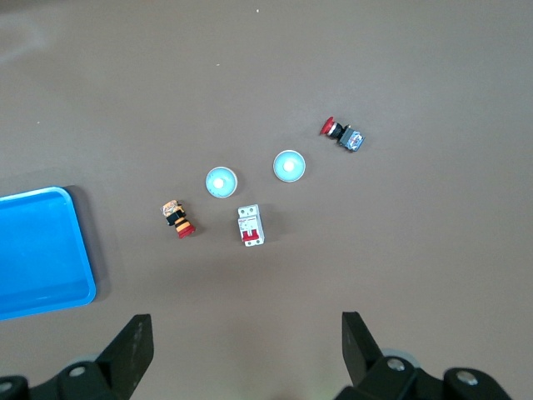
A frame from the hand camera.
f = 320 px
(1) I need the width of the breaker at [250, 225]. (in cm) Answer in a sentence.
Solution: I'd say 4.3 centimeters.
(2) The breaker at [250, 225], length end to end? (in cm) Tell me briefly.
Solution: Best guess, 7.8 centimeters.
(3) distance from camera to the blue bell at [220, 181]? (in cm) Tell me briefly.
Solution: 63.8 centimeters from the camera.
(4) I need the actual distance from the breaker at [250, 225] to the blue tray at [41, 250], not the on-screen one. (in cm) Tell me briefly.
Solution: roughly 48.6 centimeters
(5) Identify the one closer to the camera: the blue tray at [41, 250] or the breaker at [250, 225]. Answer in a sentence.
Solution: The closer one is the breaker.
